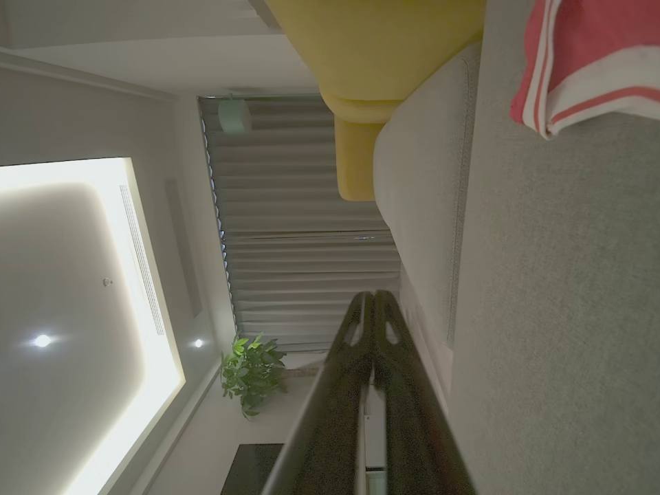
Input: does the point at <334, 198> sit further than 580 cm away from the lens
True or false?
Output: False
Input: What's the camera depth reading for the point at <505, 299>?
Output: 25 cm
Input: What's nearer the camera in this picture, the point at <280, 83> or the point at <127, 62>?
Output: The point at <127, 62>
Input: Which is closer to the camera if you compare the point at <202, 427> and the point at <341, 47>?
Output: The point at <341, 47>
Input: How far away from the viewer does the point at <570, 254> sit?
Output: 17 cm
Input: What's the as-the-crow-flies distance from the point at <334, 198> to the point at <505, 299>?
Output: 356 cm
